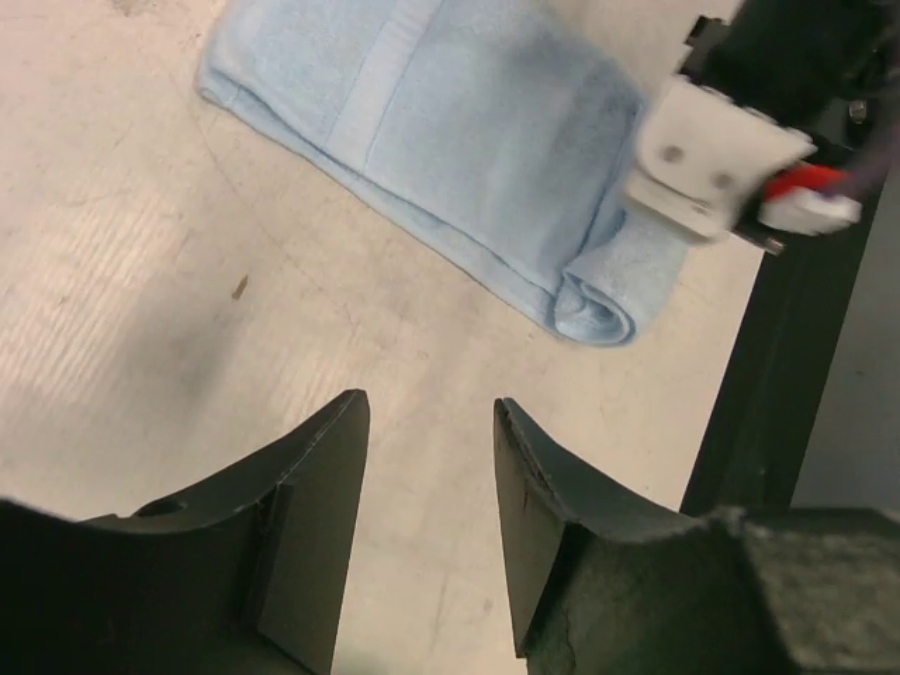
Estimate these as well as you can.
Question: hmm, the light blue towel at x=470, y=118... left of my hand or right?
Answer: The light blue towel? right.

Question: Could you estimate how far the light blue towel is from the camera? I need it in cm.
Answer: It's about 31.4 cm away.

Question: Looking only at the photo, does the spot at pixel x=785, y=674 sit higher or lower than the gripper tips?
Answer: The spot at pixel x=785, y=674 is lower in the photo.

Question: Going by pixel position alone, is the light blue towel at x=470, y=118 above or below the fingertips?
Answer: In the photo, the light blue towel at x=470, y=118 is above the fingertips.

